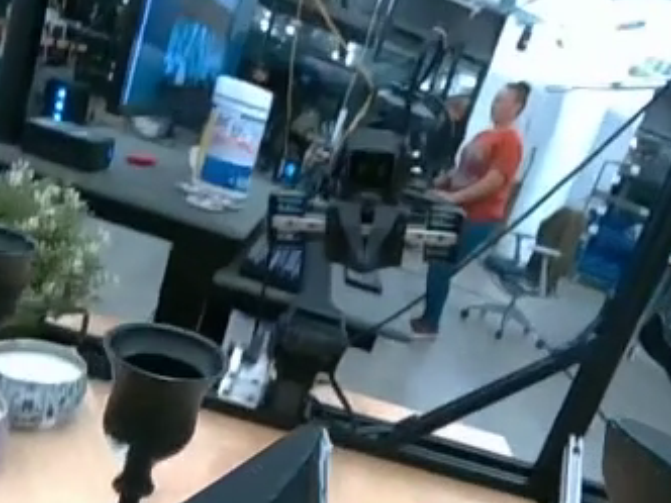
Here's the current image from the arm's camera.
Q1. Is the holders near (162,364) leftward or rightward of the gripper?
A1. Left

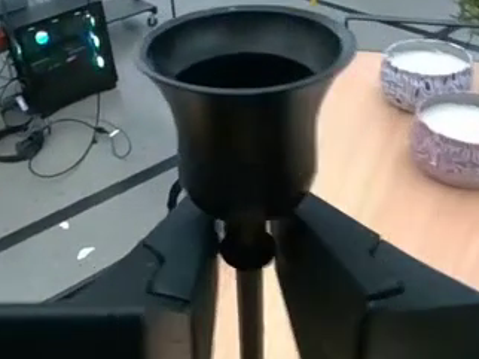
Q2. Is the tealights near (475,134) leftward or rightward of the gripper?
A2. Right

